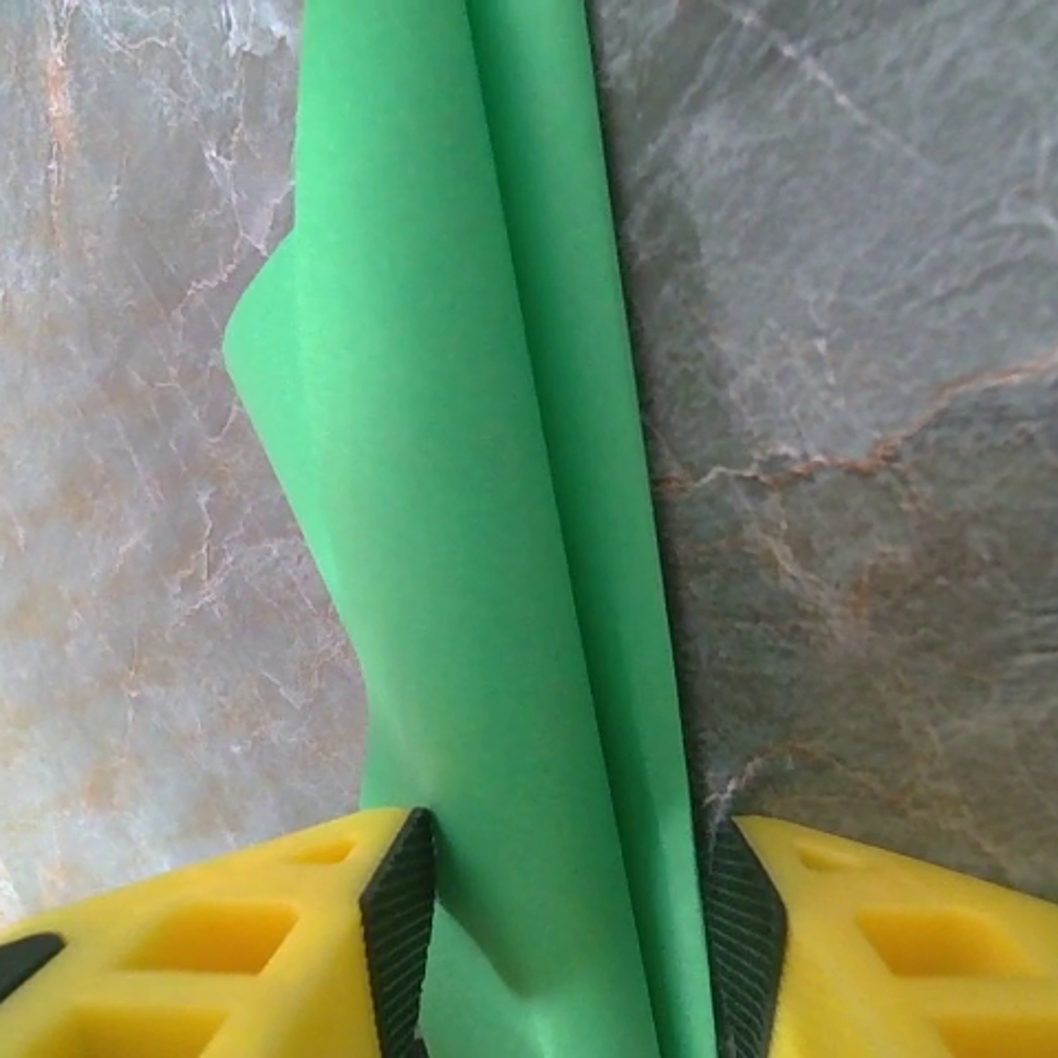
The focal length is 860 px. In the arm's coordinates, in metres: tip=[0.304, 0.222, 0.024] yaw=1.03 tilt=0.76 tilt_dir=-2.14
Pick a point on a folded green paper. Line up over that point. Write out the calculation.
Folded green paper: pixel (470, 441)
Going straight down, the gripper lands at: (581, 846)
Error right in the picture ~ -0.011 m
Error up in the picture ~ 0.044 m
Picture right, in the arm's axes = (cos(yaw), sin(yaw)) = (cos(1.03), sin(1.03)) = (0.515, 0.857)
Picture up, in the arm's axes = (-sin(yaw), cos(yaw)) = (-0.857, 0.515)
Move = error right * picture right + error up * picture up = -0.011 * (0.515, 0.857) + 0.044 * (-0.857, 0.515) = (-0.043, 0.013) m
New position = tip + move = (0.304, 0.222) + (-0.043, 0.013) = (0.261, 0.235) m
Distance to move = sqrt((-0.043)**2 + 0.013**2) = 0.045 m
Lined up before moving (within 0.02 m)? 0.045 >= 0.02, so no
